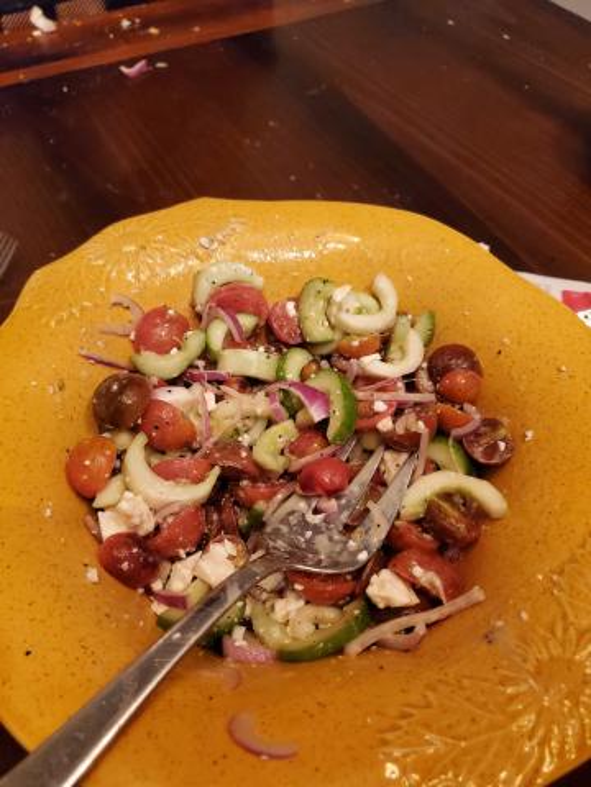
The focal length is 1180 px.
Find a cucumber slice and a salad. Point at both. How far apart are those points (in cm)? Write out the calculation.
Cucumber slice: at (316, 640), depth ≈ 45.3 cm
Salad: at (283, 440), depth ≈ 50.5 cm
Offset across the image ≈ 7.6 cm
Depth offset = 50.5 - 45.3 = 5.2 cm
Total distance = √(offset across the image² + depth offset²) = √(7.6² + 5.2²) = 9.2 cm
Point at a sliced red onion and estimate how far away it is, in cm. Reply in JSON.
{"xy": [393, 395], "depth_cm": 52.1}
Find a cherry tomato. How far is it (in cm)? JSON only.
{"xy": [427, 573], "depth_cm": 46.2}
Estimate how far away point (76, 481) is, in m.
0.49
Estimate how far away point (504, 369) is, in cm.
52.9
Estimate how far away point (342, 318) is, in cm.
53.9
